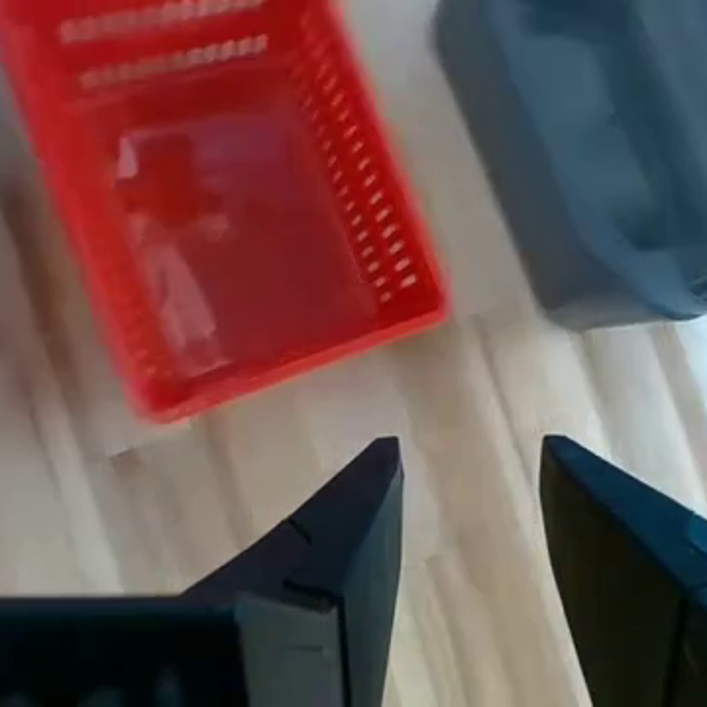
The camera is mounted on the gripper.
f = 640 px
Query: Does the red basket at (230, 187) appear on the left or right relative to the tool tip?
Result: Left.
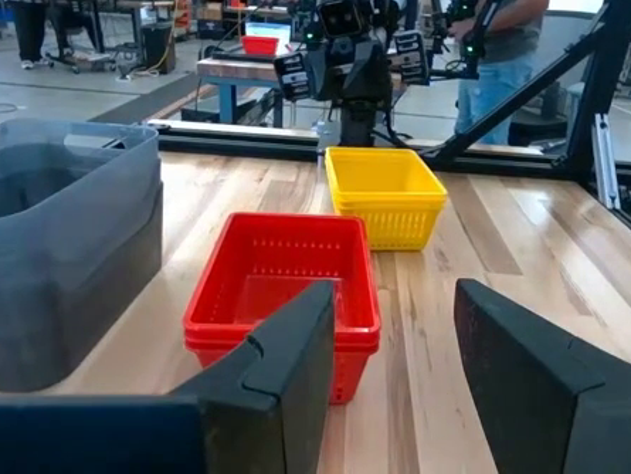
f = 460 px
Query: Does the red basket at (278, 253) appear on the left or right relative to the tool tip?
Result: Left.
